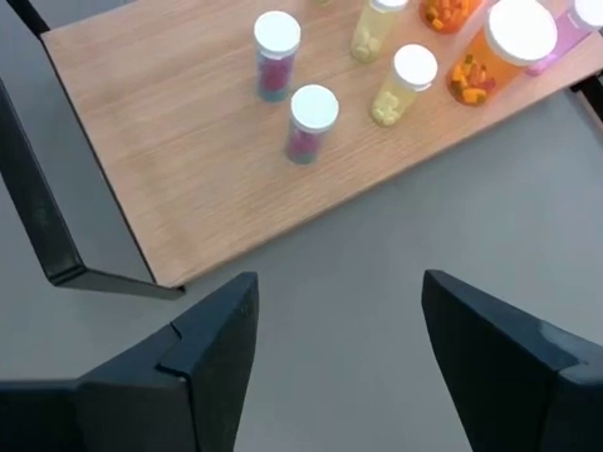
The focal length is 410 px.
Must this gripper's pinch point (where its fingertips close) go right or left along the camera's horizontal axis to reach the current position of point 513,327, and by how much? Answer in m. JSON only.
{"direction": "right", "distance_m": 0.026}

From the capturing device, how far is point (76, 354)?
0.919ft

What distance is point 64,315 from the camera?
285 millimetres

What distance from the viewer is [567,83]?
1.057ft

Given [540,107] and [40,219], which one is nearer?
[40,219]

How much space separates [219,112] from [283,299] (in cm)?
14.1

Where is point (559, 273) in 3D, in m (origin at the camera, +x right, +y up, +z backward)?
(0.215, -0.039, -0.336)

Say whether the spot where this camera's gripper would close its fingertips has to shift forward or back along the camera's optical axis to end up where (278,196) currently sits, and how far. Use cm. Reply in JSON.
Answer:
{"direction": "forward", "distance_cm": 16.4}

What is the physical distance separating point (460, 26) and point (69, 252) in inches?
12.46

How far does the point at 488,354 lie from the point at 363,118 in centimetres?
23.8

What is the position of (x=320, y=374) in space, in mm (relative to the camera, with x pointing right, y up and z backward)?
(14, -108, -296)

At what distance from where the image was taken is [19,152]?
125 mm

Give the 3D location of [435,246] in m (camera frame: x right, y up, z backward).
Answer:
(0.108, -0.017, -0.328)

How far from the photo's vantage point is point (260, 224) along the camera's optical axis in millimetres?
267

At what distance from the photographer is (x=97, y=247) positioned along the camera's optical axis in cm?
29.7

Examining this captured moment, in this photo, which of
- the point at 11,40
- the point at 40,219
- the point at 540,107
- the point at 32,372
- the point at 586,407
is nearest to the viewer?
the point at 586,407

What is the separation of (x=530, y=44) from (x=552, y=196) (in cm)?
15.2

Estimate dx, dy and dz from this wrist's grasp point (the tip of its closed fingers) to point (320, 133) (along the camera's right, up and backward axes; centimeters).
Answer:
(-0.1, 7.0, -11.9)

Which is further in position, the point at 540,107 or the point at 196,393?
the point at 540,107

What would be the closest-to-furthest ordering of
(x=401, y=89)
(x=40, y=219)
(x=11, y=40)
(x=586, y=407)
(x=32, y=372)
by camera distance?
1. (x=586, y=407)
2. (x=40, y=219)
3. (x=401, y=89)
4. (x=32, y=372)
5. (x=11, y=40)

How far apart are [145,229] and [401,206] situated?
0.195m

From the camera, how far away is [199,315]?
0.079m

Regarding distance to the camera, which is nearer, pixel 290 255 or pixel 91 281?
pixel 91 281

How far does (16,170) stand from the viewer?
0.124m

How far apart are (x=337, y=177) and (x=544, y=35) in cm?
15.7

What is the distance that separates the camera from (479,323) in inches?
3.16

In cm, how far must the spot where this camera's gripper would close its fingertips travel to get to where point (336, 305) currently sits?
20.4
